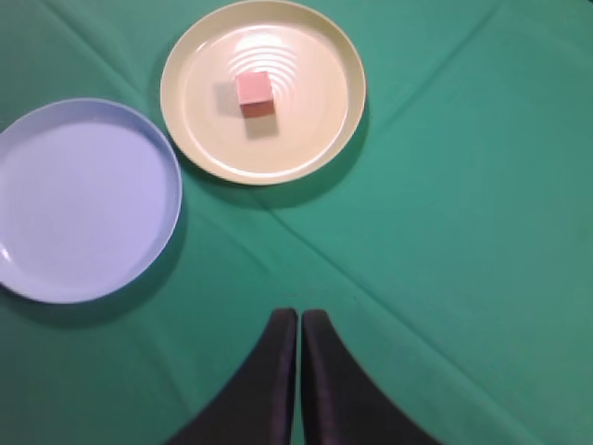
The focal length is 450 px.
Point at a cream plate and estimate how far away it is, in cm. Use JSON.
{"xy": [329, 121], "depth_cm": 42.0}
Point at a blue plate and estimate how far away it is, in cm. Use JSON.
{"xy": [84, 198], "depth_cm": 41.0}
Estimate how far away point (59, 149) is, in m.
0.422
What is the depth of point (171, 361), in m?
0.379
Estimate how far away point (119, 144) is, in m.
0.421
